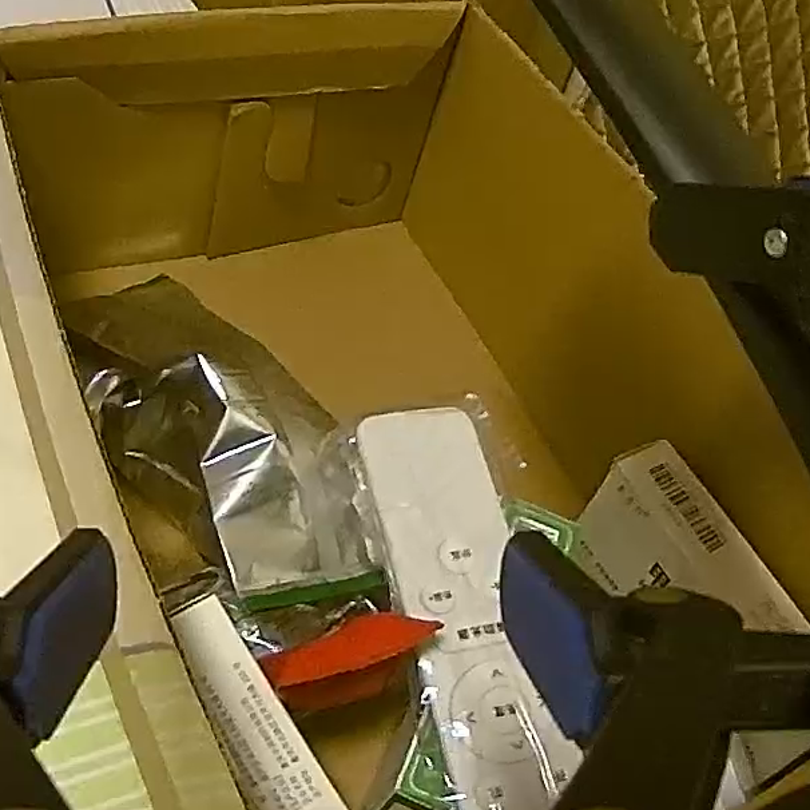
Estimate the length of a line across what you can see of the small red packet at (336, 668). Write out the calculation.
True span: about 4.6 cm
Edge pixels: (278, 695), (435, 623)
Apparent span = sqrt((435 - 278)^2 + (695 - 623)^2) = 173 px
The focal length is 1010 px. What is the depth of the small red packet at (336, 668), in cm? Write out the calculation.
Distance from the camera = focal length * true span / apparent span = 1010 * 4.6 / 173 = 26.9 cm
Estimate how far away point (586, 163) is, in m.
0.352
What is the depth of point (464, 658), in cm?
26.4
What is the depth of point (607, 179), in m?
0.344
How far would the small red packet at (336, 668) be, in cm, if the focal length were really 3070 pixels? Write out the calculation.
Distance from the camera = focal length * true span / apparent span = 3070 * 4.6 / 173 = 81.6 cm
